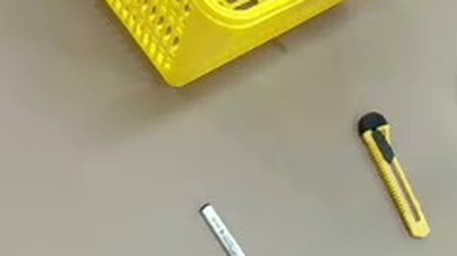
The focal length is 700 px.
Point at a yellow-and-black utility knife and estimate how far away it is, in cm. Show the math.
Pixel: (373, 128)
Edge pixels: (367, 113), (417, 236)
Size in pixels = √((417 − 367)² + (236 − 113)²) = 133 px
Actual size ≈ 14.3 cm
Distance = focal length × actual size / size in pixels = 700 × 14.3 / 133 = 75.3 cm
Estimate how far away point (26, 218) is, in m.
0.606
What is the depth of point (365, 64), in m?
0.764
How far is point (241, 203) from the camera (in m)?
0.669
